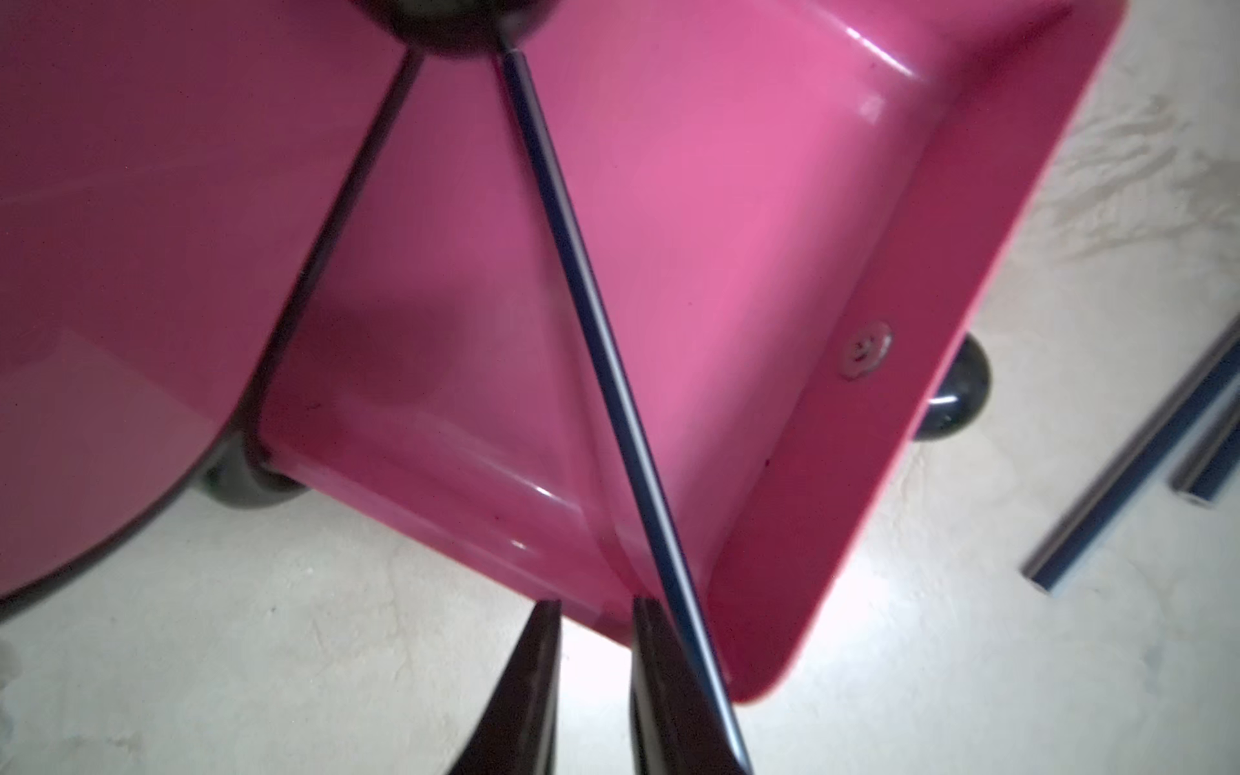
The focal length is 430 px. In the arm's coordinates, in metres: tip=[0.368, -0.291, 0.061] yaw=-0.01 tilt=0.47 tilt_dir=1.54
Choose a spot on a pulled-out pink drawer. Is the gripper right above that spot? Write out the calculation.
Pulled-out pink drawer: pixel (803, 154)
Going straight down, the gripper lands at: (606, 624)
Gap right in the picture: about 0.058 m
Gap up in the picture: about 0.112 m
Picture right, in the arm's axes = (cos(yaw), sin(yaw)) = (cos(-0.01), sin(-0.01)) = (1.000, -0.010)
Picture up, in the arm's axes = (-sin(yaw), cos(yaw)) = (0.010, 1.000)
Move = gap right * picture right + gap up * picture up = 0.058 * (1.000, -0.010) + 0.112 * (0.010, 1.000) = (0.059, 0.111) m
Target = tip + move = (0.368, -0.291) + (0.059, 0.111) = (0.427, -0.180) m
Distance to move = sqrt(0.059^2 + 0.111^2) = 0.126 m
Lined up (within 0.02 m)? 0.126 >= 0.02, so no
